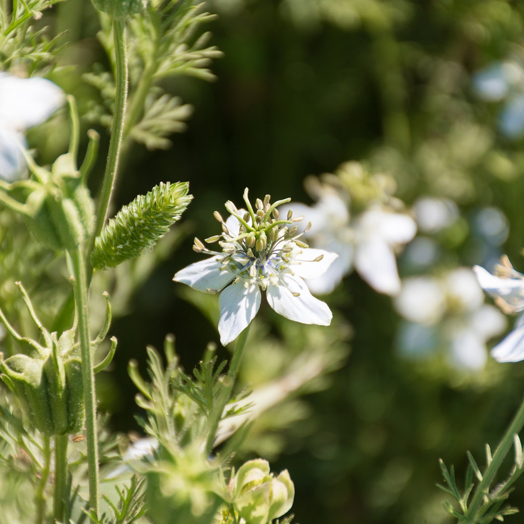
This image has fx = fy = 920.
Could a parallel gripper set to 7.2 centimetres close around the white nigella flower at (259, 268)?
Yes.
